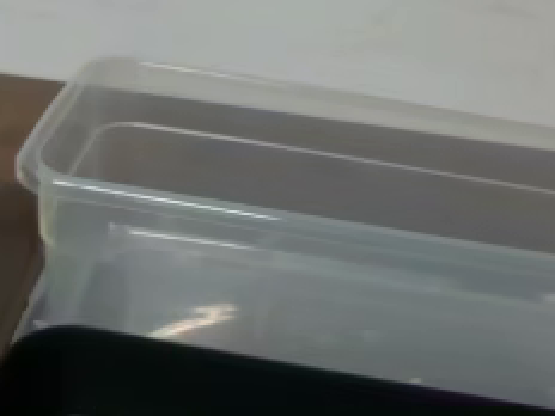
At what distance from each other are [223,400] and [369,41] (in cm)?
36.4

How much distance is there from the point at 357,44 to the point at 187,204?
0.355 meters

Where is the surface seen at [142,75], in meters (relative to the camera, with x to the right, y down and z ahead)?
(-0.065, -0.064, 0.377)

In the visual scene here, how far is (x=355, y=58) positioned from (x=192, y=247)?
35.0 centimetres

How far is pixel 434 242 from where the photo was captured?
0.275m

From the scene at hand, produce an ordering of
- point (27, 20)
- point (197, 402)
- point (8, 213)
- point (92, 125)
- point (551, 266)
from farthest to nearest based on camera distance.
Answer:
1. point (27, 20)
2. point (8, 213)
3. point (92, 125)
4. point (197, 402)
5. point (551, 266)

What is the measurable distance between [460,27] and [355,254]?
36.0cm

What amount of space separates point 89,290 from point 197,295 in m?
0.043

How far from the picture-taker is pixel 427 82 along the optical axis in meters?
0.609

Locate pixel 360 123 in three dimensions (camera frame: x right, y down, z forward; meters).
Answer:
(0.041, -0.042, 0.387)

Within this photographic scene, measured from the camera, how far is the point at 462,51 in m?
0.597

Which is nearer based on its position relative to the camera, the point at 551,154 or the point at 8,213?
the point at 551,154

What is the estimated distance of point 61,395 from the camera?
1.007ft

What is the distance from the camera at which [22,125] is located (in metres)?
0.531

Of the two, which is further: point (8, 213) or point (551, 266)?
point (8, 213)

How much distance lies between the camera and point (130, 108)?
0.383 metres

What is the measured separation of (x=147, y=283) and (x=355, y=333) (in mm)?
86

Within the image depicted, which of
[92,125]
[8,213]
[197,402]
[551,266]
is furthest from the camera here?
[8,213]

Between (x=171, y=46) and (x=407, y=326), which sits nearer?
(x=407, y=326)

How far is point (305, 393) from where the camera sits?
300 mm

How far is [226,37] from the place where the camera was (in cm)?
58.8

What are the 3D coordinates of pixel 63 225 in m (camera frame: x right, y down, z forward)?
(-0.078, 0.007, 0.283)

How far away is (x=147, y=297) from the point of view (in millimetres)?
309
